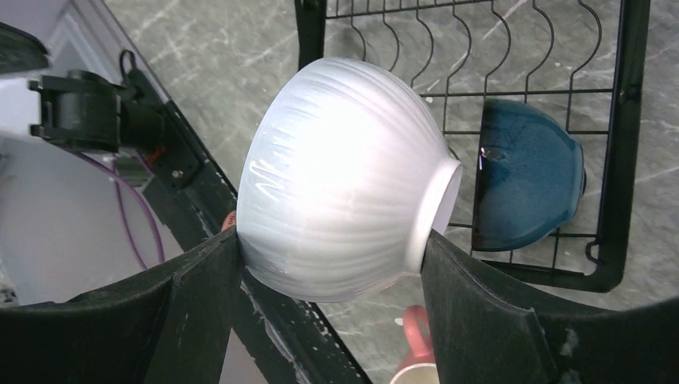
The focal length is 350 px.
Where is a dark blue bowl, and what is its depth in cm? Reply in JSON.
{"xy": [529, 170], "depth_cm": 22.5}
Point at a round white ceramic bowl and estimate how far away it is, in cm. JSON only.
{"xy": [347, 194], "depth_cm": 12.0}
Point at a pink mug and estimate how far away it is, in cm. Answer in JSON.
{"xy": [420, 360], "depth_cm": 27.9}
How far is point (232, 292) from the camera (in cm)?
12.7
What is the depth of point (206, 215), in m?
0.477
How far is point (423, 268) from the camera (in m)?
0.136
